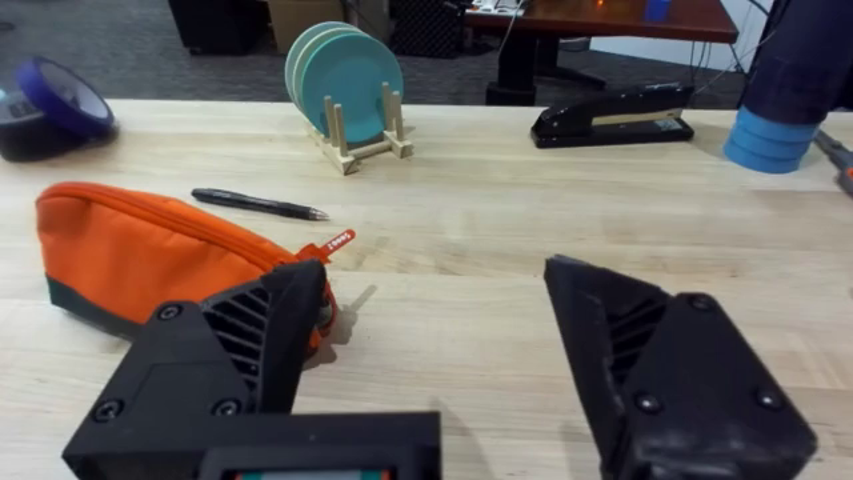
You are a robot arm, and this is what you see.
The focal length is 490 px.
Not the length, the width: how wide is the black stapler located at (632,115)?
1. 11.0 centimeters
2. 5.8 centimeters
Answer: 2.
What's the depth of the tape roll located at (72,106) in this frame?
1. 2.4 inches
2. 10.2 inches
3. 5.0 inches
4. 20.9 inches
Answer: 4.
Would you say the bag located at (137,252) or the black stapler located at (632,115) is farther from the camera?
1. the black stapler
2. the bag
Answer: 1.
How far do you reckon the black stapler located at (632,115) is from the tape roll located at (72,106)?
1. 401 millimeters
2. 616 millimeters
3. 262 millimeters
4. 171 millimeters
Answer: 2.
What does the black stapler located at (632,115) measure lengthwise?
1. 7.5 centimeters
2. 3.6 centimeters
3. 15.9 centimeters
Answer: 3.
